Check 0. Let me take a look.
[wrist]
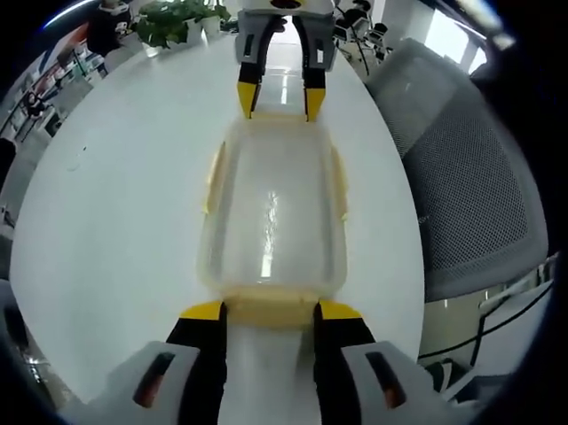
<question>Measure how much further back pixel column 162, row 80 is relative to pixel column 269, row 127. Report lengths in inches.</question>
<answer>~4.7 in</answer>
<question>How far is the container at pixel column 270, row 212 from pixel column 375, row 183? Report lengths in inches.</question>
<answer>~5.3 in</answer>
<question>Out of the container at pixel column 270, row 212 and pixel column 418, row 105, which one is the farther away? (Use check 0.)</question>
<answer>pixel column 418, row 105</answer>
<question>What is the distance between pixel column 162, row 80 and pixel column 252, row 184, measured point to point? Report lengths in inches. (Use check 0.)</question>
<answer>~17.0 in</answer>
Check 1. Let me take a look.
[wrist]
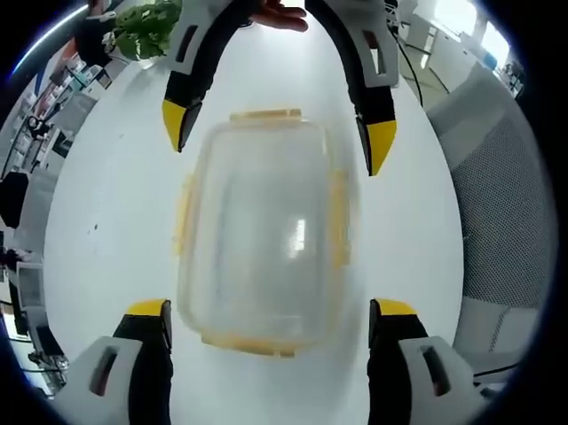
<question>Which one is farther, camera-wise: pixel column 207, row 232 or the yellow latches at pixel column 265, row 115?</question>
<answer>the yellow latches at pixel column 265, row 115</answer>
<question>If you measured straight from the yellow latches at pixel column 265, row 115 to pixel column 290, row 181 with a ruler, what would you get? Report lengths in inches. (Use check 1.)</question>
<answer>~4.4 in</answer>
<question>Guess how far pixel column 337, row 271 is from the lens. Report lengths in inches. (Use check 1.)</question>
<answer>~6.7 in</answer>
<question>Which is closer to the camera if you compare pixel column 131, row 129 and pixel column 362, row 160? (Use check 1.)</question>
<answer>pixel column 362, row 160</answer>
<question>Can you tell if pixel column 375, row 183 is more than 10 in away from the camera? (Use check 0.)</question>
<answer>nope</answer>
